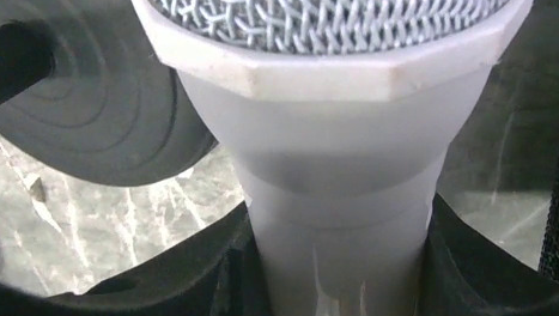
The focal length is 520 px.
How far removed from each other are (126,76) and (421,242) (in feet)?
0.315

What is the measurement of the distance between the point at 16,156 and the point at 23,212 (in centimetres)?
3.6

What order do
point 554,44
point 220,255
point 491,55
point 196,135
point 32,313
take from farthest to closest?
1. point 196,135
2. point 554,44
3. point 220,255
4. point 491,55
5. point 32,313

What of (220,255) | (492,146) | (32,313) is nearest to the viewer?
(32,313)

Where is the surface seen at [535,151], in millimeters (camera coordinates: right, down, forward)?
(68, -1, 129)

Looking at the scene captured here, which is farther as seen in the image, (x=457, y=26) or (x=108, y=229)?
(x=108, y=229)

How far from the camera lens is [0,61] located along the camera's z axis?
14.1cm

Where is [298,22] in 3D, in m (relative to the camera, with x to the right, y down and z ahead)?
(0.002, -0.016, 0.062)

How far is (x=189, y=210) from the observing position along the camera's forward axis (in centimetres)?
20.4

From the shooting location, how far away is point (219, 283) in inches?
3.16

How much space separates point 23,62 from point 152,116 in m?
0.035

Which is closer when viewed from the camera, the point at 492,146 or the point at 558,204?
the point at 558,204

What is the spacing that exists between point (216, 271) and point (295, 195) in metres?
0.016

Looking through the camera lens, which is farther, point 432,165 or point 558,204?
point 558,204

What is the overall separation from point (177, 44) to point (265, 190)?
28mm

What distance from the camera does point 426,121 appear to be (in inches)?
2.75

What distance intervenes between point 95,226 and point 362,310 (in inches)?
6.37

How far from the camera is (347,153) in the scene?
72 millimetres

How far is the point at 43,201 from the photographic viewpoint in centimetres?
24.1

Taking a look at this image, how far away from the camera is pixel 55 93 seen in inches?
6.56

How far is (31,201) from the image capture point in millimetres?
245

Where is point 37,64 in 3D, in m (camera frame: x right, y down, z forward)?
(-0.064, -0.026, 0.150)

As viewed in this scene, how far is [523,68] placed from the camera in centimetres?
11.7
